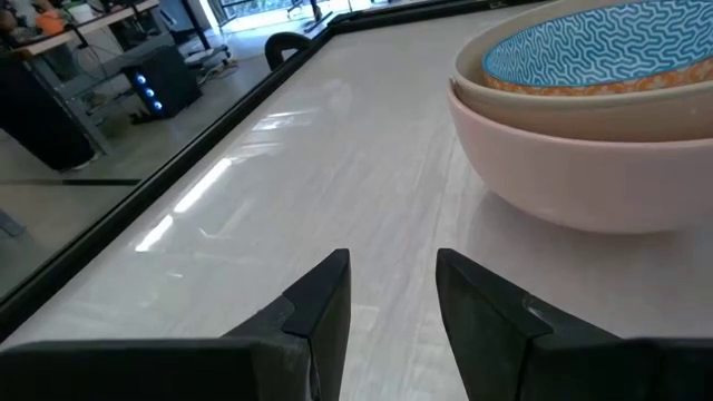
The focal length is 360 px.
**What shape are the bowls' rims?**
Round

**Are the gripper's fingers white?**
No, they're black

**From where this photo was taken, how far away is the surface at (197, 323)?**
22.9 centimetres

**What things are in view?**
Stacked bowls, tabletop, gripper fingers, desk, computer tower

